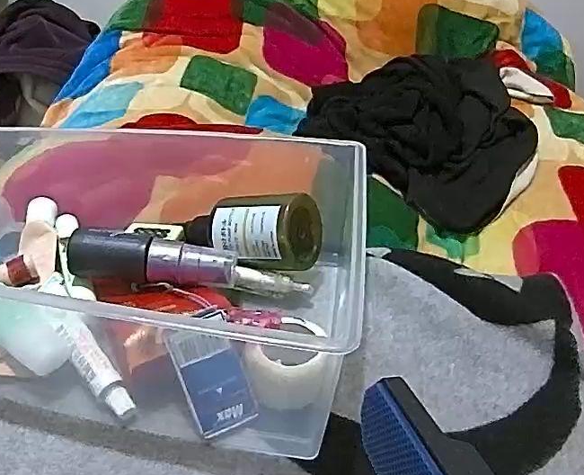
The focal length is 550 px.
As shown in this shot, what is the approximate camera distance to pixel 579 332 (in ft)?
0.97

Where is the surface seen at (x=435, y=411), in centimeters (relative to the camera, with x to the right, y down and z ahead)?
(7.0, 7.9, 24.7)

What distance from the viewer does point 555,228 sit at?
0.54m

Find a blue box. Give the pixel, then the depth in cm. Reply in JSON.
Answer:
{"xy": [215, 395], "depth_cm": 20.2}

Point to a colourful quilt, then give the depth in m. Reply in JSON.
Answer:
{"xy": [399, 22], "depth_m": 0.831}

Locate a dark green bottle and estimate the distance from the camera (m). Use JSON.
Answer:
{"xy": [264, 230], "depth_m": 0.283}

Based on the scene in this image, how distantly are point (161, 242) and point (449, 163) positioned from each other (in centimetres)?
48.4

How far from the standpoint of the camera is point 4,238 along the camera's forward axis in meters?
0.35

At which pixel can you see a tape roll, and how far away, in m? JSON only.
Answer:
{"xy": [291, 368], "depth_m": 0.187}

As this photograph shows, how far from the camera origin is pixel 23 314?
0.627 feet

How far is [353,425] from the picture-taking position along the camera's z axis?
23.8 cm

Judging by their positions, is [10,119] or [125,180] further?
[10,119]

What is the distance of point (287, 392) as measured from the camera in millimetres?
196

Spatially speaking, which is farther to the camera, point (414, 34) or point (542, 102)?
point (414, 34)

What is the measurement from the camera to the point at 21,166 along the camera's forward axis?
13.21 inches

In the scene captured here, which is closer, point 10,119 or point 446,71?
point 446,71

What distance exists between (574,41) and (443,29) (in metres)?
1.15

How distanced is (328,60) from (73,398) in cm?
71.4

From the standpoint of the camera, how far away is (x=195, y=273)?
27.6 cm

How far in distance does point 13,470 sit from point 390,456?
0.18 m

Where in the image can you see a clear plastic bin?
(340, 228)

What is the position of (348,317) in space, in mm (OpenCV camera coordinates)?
(20, 27, 190)
